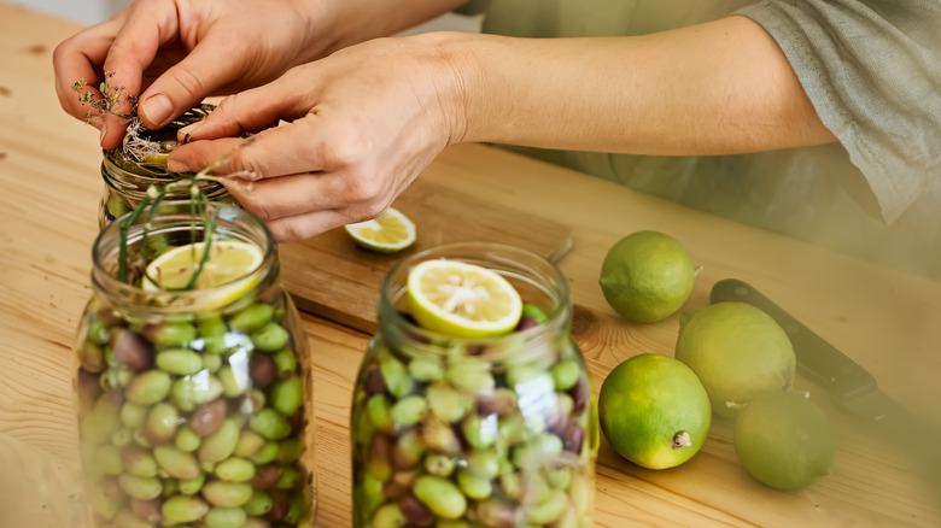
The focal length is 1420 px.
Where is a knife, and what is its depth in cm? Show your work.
Position in the image: (833, 368)
Edge pixels: (719, 281), (936, 440)
Apparent size = sqrt((936 - 719)^2 + (440 - 281)^2) = 269 px
Physical size ≈ 14.2 cm
Depth = focal length * physical size / apparent size = 1420 * 14.2 / 269 = 75.0 cm
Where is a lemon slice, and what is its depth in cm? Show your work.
Position in the image: (214, 274)
Edge pixels: (144, 279), (261, 263)
Apparent size = sqrt((261 - 144)^2 + (279 - 263)^2) = 118 px
Physical size ≈ 5.0 cm
Depth = focal length * physical size / apparent size = 1420 * 5.0 / 118 = 60.2 cm
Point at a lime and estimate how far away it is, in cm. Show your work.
Position in the image: (735, 353)
Edge pixels: (679, 321), (790, 385)
Apparent size = sqrt((790 - 679)^2 + (385 - 321)^2) = 128 px
Physical size ≈ 6.5 cm
Depth = focal length * physical size / apparent size = 1420 * 6.5 / 128 = 72.1 cm
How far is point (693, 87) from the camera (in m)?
0.780
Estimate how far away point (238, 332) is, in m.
0.591
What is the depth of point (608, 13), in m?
0.987
